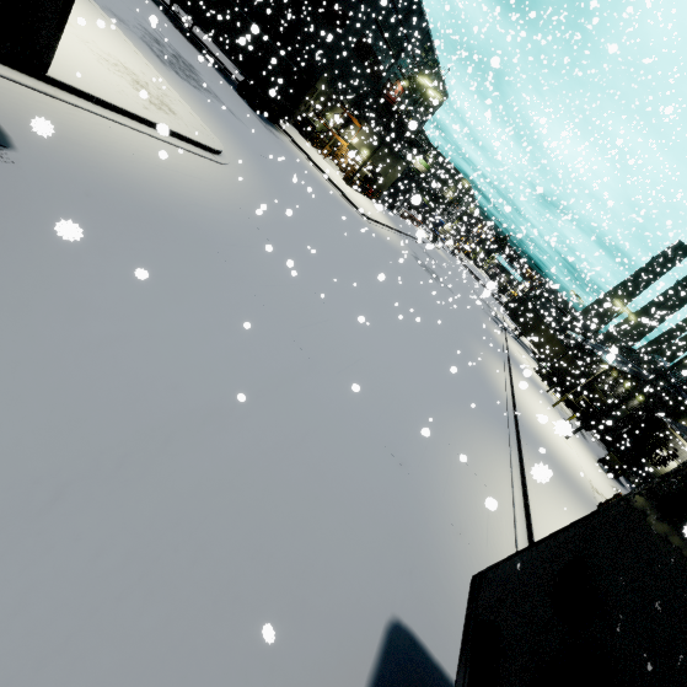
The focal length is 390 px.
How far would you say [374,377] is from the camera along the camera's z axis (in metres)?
10.5

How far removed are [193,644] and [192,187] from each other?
33.7 feet

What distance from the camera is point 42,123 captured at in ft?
11.4

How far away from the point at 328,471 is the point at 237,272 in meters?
5.11

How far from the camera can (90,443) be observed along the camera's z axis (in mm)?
4298

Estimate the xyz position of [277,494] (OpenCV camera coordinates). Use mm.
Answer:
(-904, 2087, 5545)

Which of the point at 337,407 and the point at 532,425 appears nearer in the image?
the point at 337,407

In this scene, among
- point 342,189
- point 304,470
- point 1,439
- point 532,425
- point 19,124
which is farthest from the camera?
point 342,189

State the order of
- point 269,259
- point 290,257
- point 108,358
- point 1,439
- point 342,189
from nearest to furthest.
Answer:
point 1,439 → point 108,358 → point 269,259 → point 290,257 → point 342,189

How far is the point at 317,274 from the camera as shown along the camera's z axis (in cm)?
1308

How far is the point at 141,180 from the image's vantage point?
9.08 m

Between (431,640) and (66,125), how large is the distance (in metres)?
11.6

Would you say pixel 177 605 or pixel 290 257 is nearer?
pixel 177 605

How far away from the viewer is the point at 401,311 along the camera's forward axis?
1767 cm

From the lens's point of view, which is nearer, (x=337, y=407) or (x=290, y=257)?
(x=337, y=407)

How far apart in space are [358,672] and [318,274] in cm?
1056

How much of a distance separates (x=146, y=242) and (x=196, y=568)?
5.80 m

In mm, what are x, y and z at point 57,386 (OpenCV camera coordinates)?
(-3110, 465, 4474)

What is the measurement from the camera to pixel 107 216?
7.23m

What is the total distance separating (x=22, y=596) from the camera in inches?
125

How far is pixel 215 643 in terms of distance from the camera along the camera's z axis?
12.6 feet

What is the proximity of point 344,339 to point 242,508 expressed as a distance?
6424 millimetres

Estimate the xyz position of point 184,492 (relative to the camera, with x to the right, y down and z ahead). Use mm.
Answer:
(-1805, 1701, 4653)
